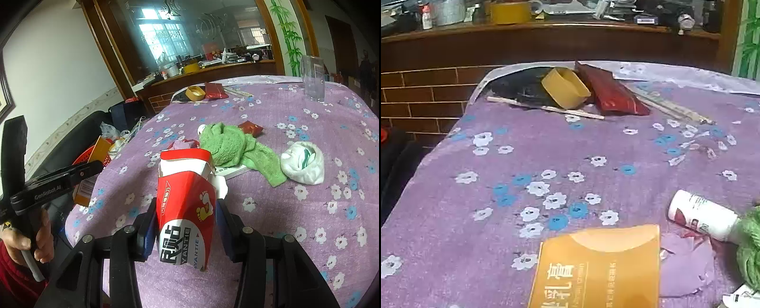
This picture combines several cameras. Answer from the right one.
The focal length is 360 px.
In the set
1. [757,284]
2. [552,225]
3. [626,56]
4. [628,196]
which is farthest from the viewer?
[626,56]

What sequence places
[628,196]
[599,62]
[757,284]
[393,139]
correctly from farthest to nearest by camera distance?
[393,139], [599,62], [628,196], [757,284]

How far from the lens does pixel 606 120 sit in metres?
0.522

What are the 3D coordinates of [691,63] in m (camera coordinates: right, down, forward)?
(0.310, -0.251, 0.891)

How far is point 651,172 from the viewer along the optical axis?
40.0cm

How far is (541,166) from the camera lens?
40.9 cm

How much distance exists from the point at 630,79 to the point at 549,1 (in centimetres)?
43.0

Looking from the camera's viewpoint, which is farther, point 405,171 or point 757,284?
point 405,171

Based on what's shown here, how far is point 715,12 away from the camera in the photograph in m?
0.866

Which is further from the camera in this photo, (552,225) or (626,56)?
(626,56)

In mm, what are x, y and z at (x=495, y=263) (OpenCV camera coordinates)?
(-61, 86, 275)

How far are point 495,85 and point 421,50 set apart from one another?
1.642 ft

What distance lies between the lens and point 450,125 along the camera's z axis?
1.044m

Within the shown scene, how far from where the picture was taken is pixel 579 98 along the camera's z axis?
0.547m

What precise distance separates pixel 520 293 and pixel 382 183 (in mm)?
790

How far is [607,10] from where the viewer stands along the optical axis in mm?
899

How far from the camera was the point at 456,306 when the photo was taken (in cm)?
23.5

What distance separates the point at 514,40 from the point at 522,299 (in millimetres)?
776

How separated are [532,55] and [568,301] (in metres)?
0.863

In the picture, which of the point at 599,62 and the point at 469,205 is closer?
the point at 469,205

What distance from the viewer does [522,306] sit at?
238 millimetres

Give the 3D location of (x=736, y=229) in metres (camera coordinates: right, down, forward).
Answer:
(0.142, 0.059, 0.279)

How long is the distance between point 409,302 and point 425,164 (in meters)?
0.209
